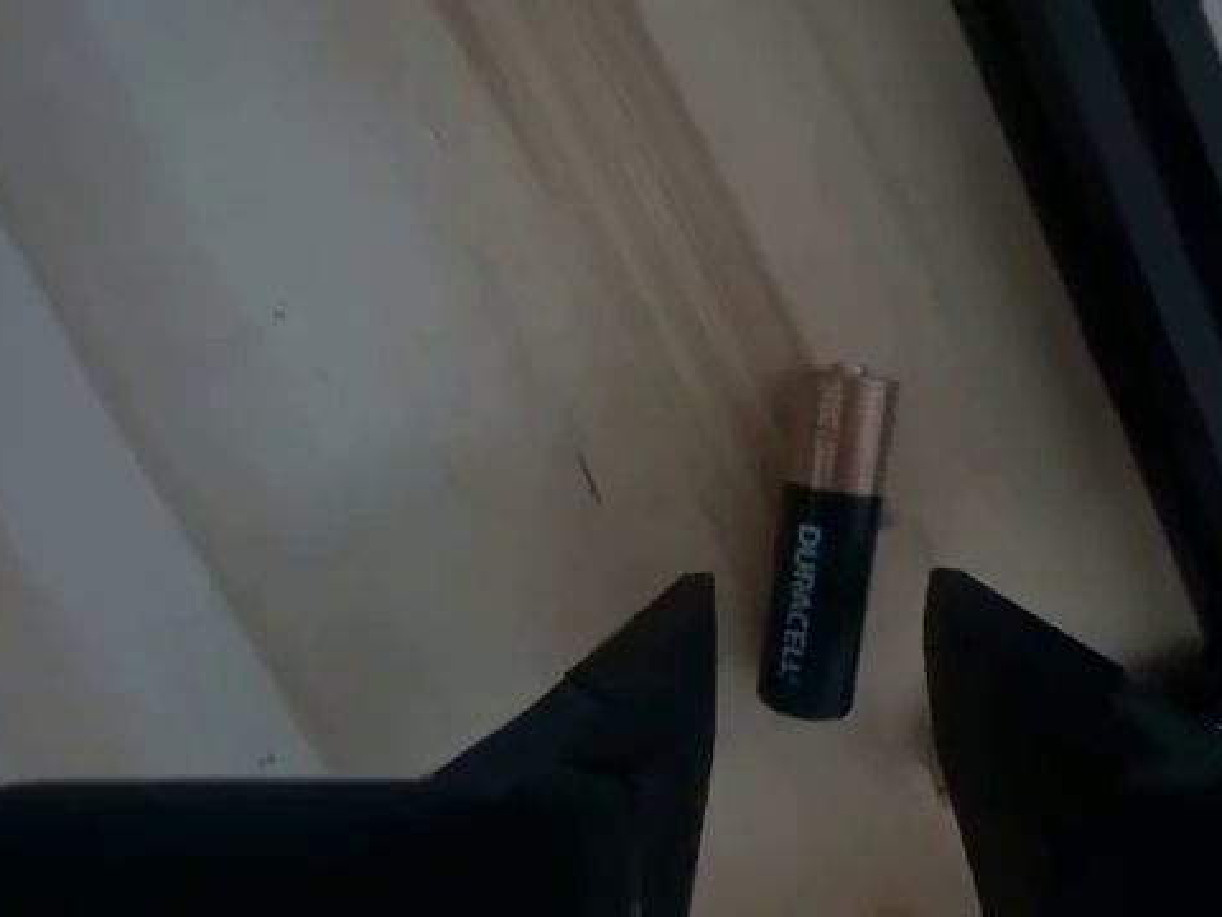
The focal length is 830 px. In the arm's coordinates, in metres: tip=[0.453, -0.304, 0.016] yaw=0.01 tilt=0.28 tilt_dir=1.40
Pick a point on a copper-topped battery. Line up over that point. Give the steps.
Copper-topped battery: at (836, 462)
Spot straight below the gripper: (794, 590)
Offset right in the image ≈ 0.006 m
Offset up in the image ≈ 0.017 m
Image right, in the arm's axes = (cos(yaw), sin(yaw)) = (cos(0.01), sin(0.01)) = (1.000, 0.010)
Image up, in the arm's axes = (-sin(yaw), cos(yaw)) = (-0.010, 1.000)
Move = offset right * image right + offset up * image up = 0.006 * (1.000, 0.010) + 0.017 * (-0.010, 1.000) = (0.006, 0.017) m
Target = tip + move = (0.453, -0.304) + (0.006, 0.017) = (0.459, -0.287) m
Distance to move = sqrt(0.006^2 + 0.017^2) = 0.018 m
Lined up before the move (within 0.02 m)? 0.018 < 0.02, so yes
